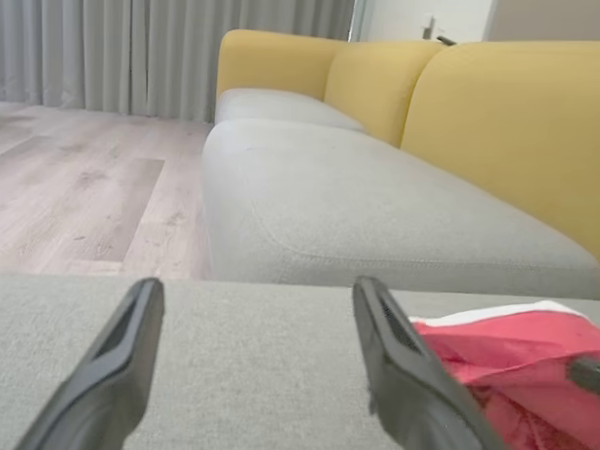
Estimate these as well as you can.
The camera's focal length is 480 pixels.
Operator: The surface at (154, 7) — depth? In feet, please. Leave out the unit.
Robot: 10.6
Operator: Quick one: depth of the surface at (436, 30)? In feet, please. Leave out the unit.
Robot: 7.3
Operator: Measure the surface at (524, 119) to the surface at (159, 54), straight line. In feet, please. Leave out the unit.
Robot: 9.4
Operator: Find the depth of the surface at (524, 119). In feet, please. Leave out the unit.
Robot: 3.5
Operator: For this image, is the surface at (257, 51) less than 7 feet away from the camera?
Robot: No
